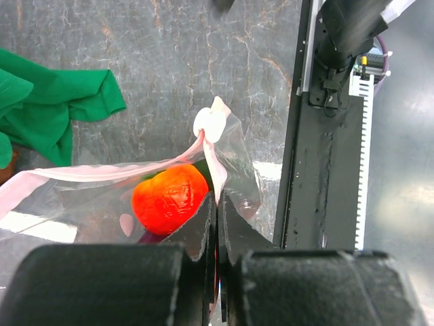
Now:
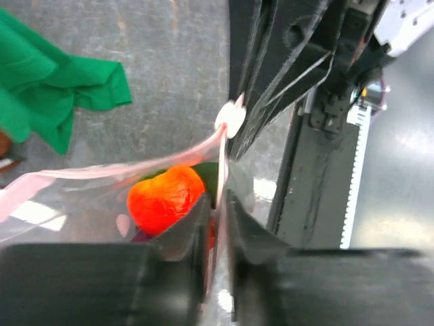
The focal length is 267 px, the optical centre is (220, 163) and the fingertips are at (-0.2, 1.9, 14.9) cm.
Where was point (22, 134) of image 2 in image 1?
[5, 159]
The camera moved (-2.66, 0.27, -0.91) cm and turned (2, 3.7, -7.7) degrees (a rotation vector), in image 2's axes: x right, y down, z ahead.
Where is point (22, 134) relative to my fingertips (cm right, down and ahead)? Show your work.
Match in image 1: (5, 159)
Lens distortion: small
Without the rotation = (5, 159) rotated by (-2, -3.7, 7.7) degrees = (-22, 137)
Parallax in x = -22 − 22 = -44 px
Pixels from centre = -22 − 220 = -242 px
Depth = (focal length × move right − pixels from centre × move ahead) / parallax = (267 × (-2.66) − (-242) × (-0.91)) / (-44) = (-710.22 − 220.22) / (-44) = -930.44 / (-44) = 21.1 cm
Right of the camera ≈ -15.9 cm
Down from the camera ≈ -2.4 cm
Offset = (right, down, depth) − fingertips = (-15.9, -2.4, 21.1) − (-0.2, 1.9, 14.9) = (-15.7, -4.3, 6.2) cm
Would closing now pinch that exact spot? no
